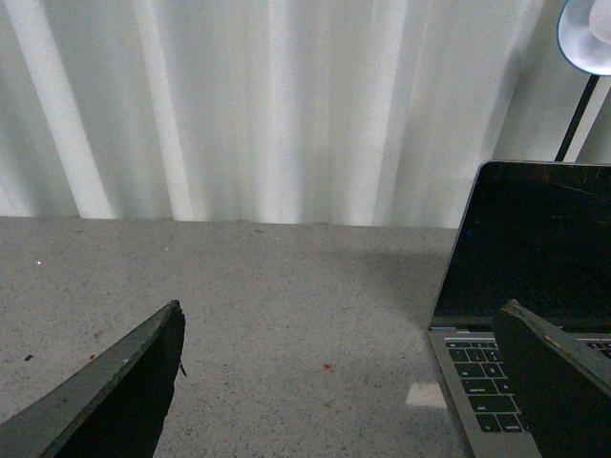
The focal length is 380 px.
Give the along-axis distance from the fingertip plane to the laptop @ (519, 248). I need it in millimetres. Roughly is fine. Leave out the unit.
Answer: 231
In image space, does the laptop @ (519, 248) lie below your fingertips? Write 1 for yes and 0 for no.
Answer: 0
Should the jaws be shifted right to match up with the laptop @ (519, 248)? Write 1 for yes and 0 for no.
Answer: 1
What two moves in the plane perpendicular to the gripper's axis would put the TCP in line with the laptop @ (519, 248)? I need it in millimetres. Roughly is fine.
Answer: 198 to the right / 124 down
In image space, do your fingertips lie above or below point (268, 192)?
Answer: below
